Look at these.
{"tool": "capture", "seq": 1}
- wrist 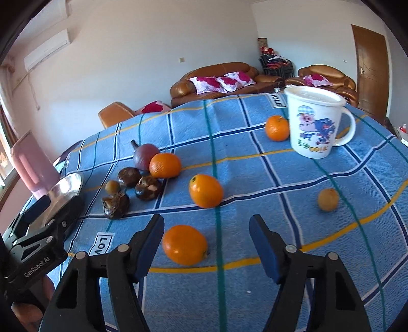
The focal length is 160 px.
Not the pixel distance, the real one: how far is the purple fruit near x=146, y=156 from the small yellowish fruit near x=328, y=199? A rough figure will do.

~0.26 meters

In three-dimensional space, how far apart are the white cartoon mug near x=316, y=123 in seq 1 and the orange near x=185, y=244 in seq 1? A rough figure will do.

~0.21 meters

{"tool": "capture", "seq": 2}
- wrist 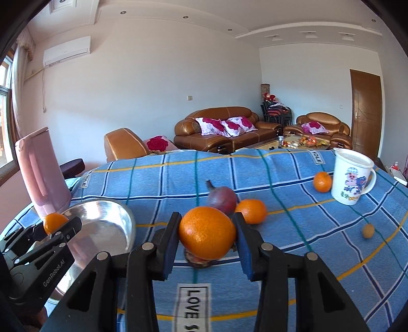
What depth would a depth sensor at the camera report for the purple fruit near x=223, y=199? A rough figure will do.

Its depth is about 0.24 meters.

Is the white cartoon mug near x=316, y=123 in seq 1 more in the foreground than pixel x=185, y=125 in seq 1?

Yes.

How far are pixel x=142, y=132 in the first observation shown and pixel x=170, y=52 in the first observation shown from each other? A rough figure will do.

That's roughly 2.69 meters.

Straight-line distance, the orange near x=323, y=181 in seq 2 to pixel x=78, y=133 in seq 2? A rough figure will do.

Close to 2.60 meters.

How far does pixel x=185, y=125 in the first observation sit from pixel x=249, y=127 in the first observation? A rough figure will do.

~0.13 meters

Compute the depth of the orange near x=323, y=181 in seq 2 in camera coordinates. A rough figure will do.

Depth: 0.27 meters.

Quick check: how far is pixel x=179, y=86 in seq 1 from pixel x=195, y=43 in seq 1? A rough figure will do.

It's about 1.09 meters.

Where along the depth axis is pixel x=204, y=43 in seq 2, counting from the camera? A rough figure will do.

I'd estimate 2.42 meters.

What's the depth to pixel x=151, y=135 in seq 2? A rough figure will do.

The depth is 2.43 meters.

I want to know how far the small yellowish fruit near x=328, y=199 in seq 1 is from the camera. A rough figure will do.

Its depth is about 0.13 meters.

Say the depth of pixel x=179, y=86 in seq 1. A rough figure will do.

2.20 meters.

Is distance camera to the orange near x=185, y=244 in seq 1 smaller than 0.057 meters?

No.

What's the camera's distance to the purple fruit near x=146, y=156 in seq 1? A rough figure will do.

Approximately 0.24 meters.

